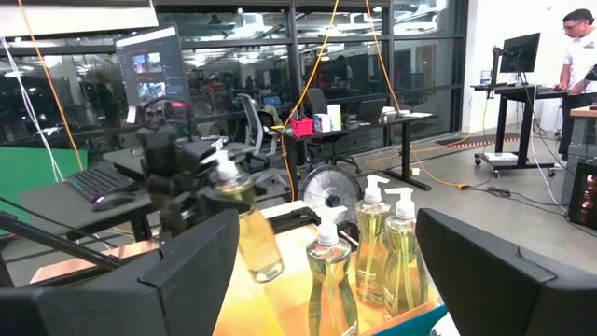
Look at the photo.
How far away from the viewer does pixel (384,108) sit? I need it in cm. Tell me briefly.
The estimated depth of pixel (384,108) from the camera is 339.8 centimeters.

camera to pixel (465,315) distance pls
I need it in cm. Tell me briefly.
Looking through the camera, pixel (465,315) is about 8.0 centimeters away.

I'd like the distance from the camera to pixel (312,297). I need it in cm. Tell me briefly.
In this image, the depth of pixel (312,297) is roughly 44.4 centimeters.

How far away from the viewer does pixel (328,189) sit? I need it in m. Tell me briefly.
Looking through the camera, pixel (328,189) is about 2.479 meters away.

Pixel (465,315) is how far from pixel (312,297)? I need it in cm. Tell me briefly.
Pixel (312,297) and pixel (465,315) sit about 39.5 centimeters from each other.

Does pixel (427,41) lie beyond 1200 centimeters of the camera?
nope

